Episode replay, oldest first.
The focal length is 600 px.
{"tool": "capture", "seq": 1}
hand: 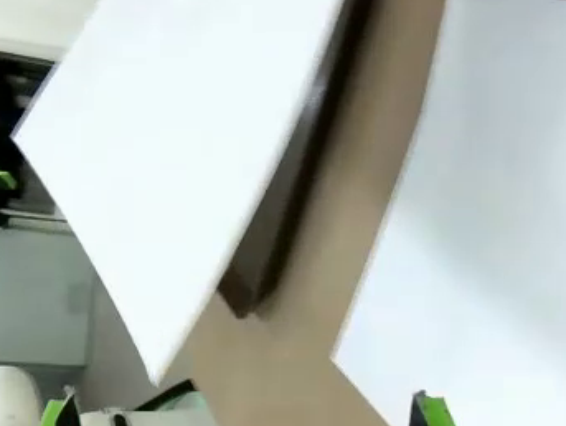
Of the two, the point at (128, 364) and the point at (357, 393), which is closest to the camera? the point at (357, 393)
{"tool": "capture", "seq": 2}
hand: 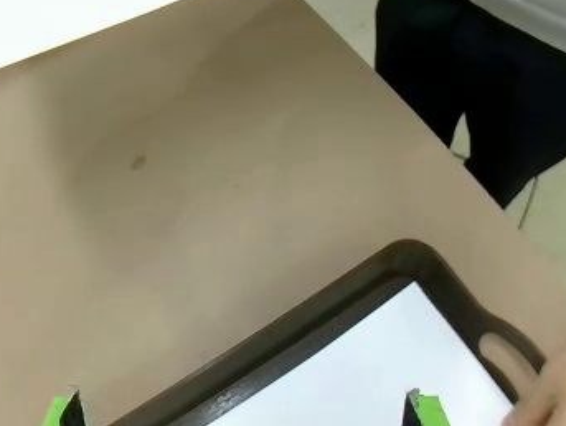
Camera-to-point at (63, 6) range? approx. 32.6 centimeters
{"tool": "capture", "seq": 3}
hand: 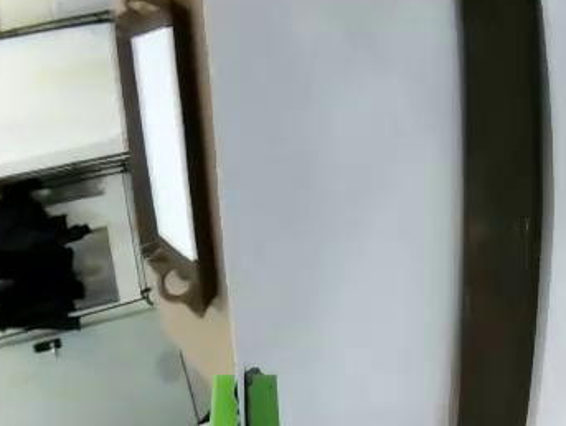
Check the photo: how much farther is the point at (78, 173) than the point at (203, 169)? approx. 345.6 centimeters
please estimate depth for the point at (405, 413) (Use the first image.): approx. 40.3 centimeters
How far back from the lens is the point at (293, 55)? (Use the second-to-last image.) approx. 58.4 centimeters
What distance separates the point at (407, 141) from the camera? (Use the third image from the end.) approx. 43.8 centimeters
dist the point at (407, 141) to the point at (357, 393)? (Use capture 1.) approx. 19.8 centimeters
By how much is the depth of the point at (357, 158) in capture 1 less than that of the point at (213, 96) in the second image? 7.8 centimeters
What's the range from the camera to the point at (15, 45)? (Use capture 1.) approx. 344.9 centimeters
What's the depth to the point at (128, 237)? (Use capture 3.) approx. 452.6 centimeters
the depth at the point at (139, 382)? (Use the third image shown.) approx. 461.8 centimeters
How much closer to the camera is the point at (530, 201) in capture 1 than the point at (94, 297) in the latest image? 413.6 centimeters
